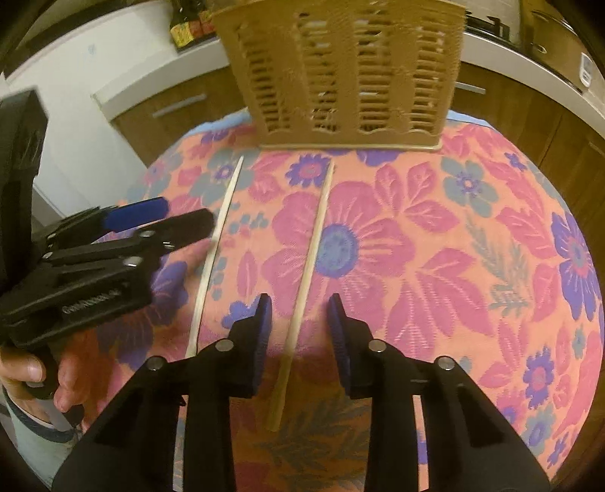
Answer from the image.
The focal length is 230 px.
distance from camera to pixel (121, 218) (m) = 0.136
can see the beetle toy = 0
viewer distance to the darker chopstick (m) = 0.149
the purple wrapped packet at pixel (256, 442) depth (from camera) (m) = not in this picture
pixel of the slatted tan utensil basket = (340, 72)
